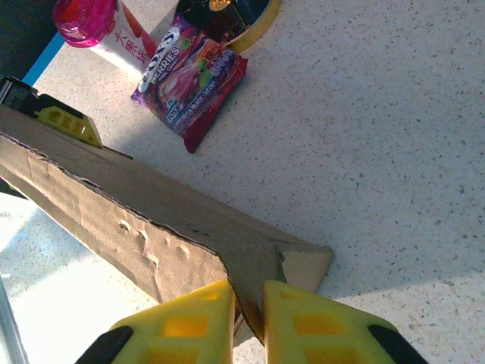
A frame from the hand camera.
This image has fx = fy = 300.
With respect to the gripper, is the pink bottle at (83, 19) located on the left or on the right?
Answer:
left
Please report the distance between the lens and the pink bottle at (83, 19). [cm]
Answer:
34.7 centimeters
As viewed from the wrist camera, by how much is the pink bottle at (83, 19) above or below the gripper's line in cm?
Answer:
up by 9.4 centimeters
